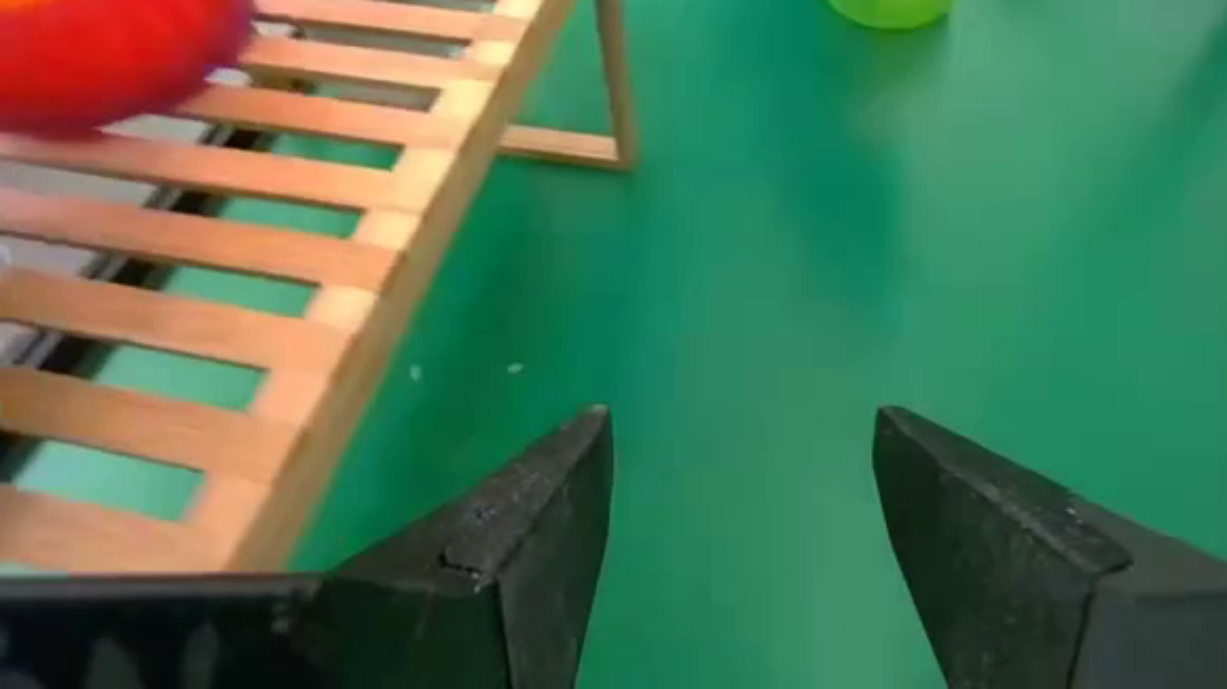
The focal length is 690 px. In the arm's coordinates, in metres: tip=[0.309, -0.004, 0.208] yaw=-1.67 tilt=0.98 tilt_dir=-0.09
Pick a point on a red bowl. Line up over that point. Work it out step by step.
Red bowl: pixel (123, 1)
Going straight down, the gripper lands at: (716, 664)
Offset right in the picture ≈ -0.169 m
Offset up in the picture ≈ 0.137 m
Picture right, in the arm's axes = (cos(yaw), sin(yaw)) = (cos(-1.67), sin(-1.67)) = (-0.099, -0.995)
Picture up, in the arm's axes = (-sin(yaw), cos(yaw)) = (0.995, -0.099)
Move = offset right × picture right + offset up × picture up = -0.169 × (-0.099, -0.995) + 0.137 × (0.995, -0.099) = (0.153, 0.155) m
New position = tip + move = (0.309, -0.004) + (0.153, 0.155) = (0.462, 0.151) m
Length of the move = √(0.153² + 0.155²) = 0.218 m
Lined up to begin with (within 0.02 m)? 0.218 ≥ 0.02, so no
